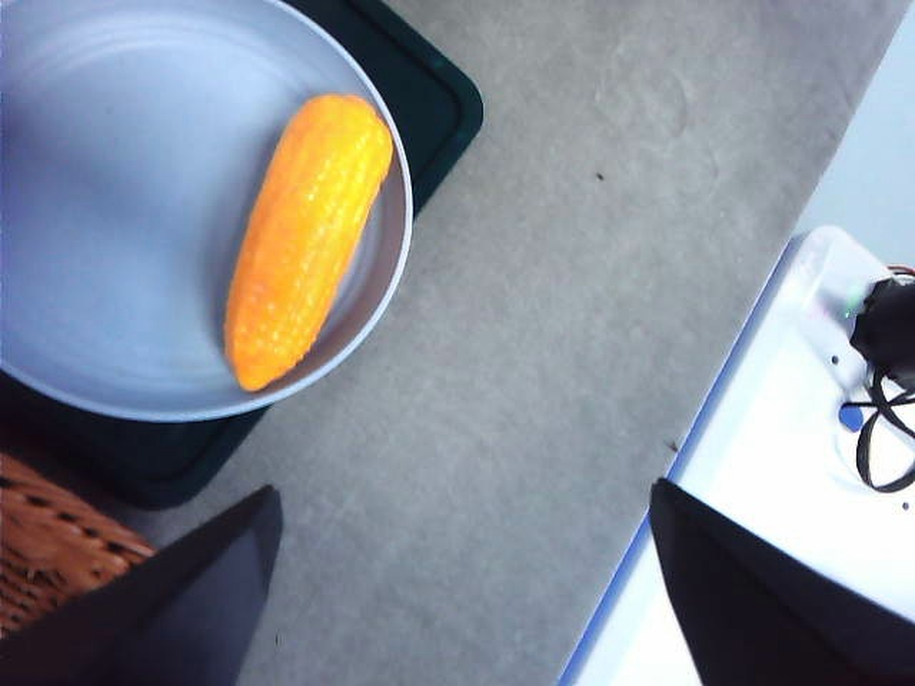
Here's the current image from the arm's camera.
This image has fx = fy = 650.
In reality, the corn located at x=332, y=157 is 5 cm wide.
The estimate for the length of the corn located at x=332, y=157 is 14 cm.
